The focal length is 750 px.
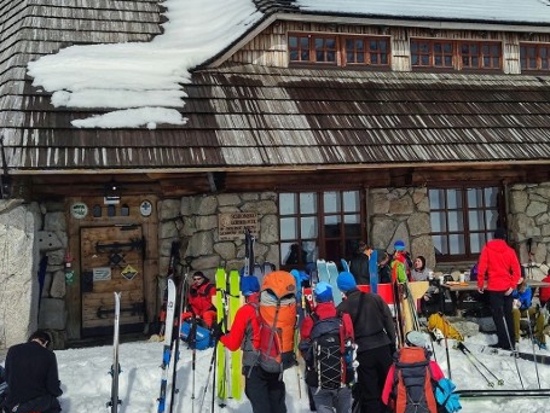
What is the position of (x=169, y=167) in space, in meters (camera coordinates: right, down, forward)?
(-1.38, -0.53, 10.18)

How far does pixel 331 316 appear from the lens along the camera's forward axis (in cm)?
653

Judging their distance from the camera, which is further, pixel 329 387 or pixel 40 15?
pixel 40 15

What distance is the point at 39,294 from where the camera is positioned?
11048 mm

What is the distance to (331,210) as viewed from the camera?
12.0 m

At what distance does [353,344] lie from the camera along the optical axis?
22.0ft

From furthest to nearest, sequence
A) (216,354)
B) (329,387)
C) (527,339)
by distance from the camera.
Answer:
(527,339) → (216,354) → (329,387)

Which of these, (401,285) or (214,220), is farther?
(214,220)

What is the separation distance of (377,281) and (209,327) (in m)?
2.33

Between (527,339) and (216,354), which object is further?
(527,339)

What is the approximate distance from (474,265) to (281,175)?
11.9 ft

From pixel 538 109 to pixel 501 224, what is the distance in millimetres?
2186

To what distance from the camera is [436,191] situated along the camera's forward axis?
1254cm

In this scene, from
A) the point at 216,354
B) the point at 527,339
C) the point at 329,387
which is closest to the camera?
the point at 329,387

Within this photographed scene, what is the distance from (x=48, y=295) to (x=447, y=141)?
636 cm

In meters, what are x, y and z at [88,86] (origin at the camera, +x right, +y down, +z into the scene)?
(-2.65, -1.74, 11.11)

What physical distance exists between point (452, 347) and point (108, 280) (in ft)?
17.2

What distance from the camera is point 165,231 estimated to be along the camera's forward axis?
38.3ft

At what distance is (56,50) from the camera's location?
12143mm

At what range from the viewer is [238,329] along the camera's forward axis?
6594 millimetres

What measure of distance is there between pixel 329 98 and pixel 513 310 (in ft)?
15.0

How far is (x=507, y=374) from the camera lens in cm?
891

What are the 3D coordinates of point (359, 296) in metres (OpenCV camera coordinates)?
(0.80, 0.85, 7.10)
